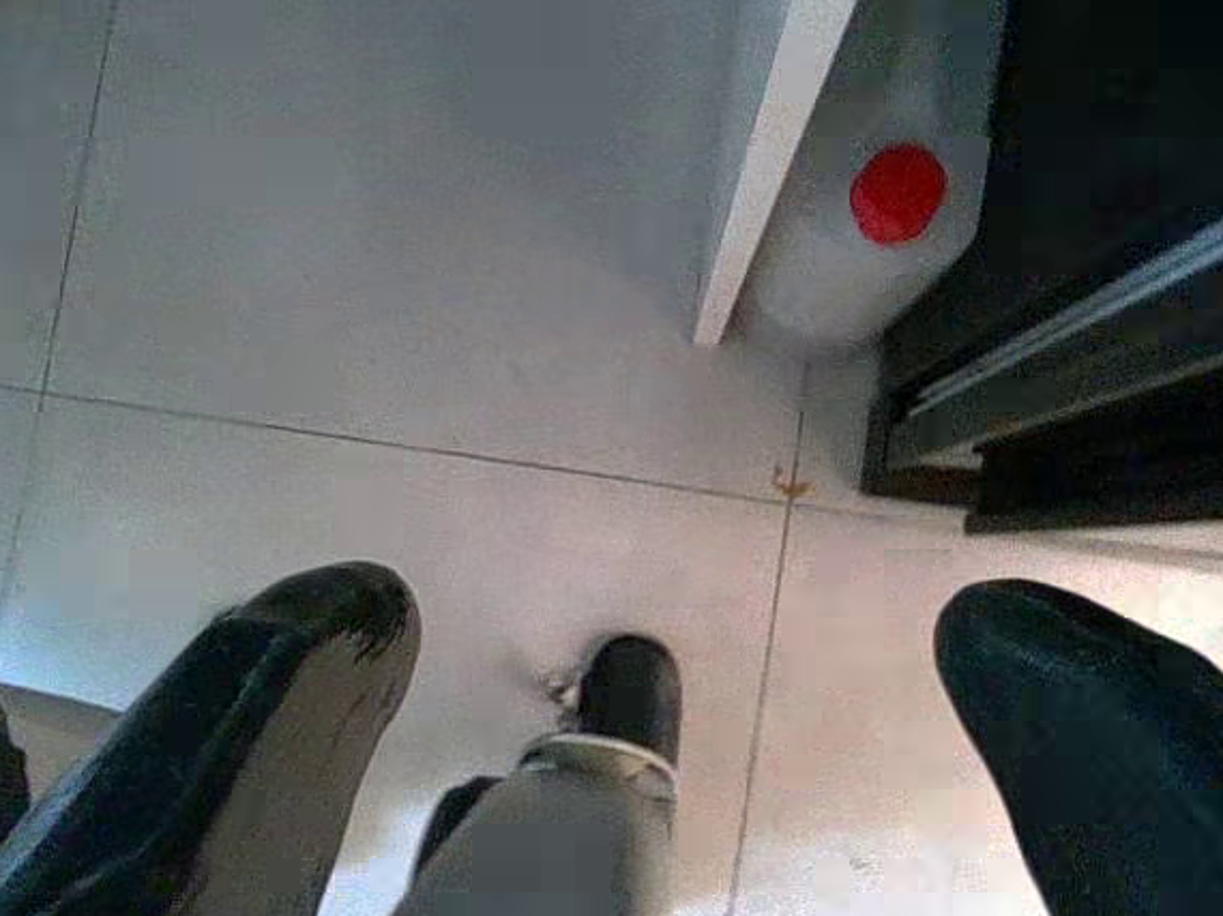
Input: What's the depth of the red cap in this frame?
A: 0.781 meters
B: 0.423 meters
Output: B
Input: Looking at the picture, what's the actual width of the red cap?
A: 0.070 meters
B: 0.042 meters
Output: B
